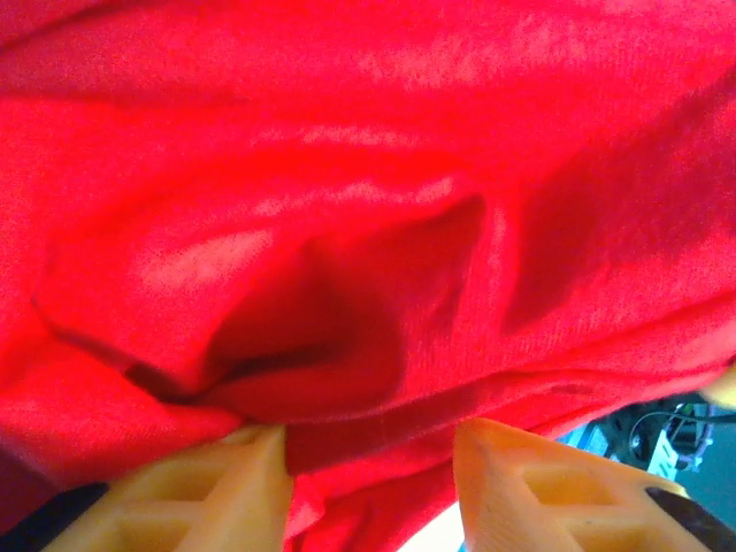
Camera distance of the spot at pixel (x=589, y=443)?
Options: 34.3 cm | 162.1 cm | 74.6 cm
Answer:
34.3 cm
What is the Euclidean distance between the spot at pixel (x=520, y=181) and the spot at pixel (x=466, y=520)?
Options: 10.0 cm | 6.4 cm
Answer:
6.4 cm
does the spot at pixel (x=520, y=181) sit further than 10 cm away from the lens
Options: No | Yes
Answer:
No
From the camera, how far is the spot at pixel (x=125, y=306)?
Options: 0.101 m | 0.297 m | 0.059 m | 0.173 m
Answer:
0.059 m
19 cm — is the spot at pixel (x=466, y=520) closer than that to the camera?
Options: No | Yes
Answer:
Yes
